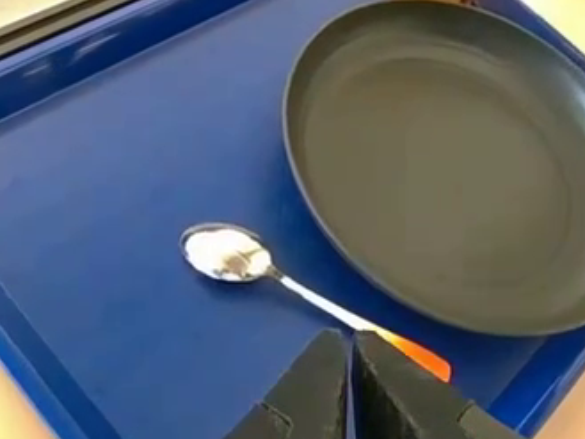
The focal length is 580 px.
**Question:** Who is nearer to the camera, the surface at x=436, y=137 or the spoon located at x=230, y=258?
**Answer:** spoon located at x=230, y=258

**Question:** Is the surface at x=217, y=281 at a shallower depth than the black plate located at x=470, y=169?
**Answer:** Yep.

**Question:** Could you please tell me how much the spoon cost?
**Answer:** I'm sorry, but I can't tell its price from the photo.

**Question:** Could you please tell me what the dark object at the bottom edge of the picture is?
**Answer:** The gripper's jaws.

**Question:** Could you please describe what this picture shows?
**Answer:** A dark gripper is positioned over a blue tray holding a silver spoon with an orange handle end and a round, dark pan or plate.

